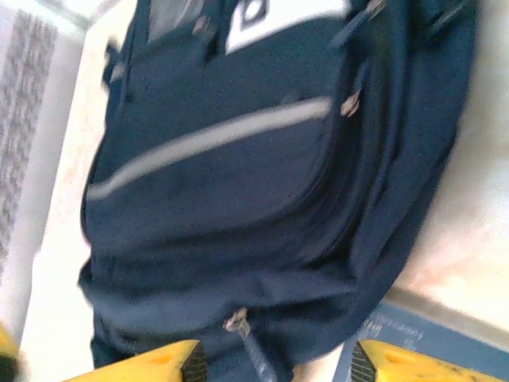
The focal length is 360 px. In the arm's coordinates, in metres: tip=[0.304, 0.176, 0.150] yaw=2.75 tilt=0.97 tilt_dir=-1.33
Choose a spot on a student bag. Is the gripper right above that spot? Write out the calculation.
Student bag: pixel (258, 182)
Spot straight below the gripper: (437, 340)
Error right in the image ~ -0.064 m
Error up in the image ~ 0.085 m
Image right, in the arm's axes = (cos(yaw), sin(yaw)) = (cos(2.75), sin(2.75)) = (-0.924, 0.382)
Image up, in the arm's axes = (-sin(yaw), cos(yaw)) = (-0.382, -0.924)
Move = error right * image right + error up * image up = -0.064 * (-0.924, 0.382) + 0.085 * (-0.382, -0.924) = (0.027, -0.103) m
Goal = tip + move = (0.304, 0.176) + (0.027, -0.103) = (0.331, 0.073) m
Length of the move = sqrt(0.027**2 + (-0.103)**2) = 0.106 m
Lined up (within 0.02 m)? 0.106 >= 0.02, so no
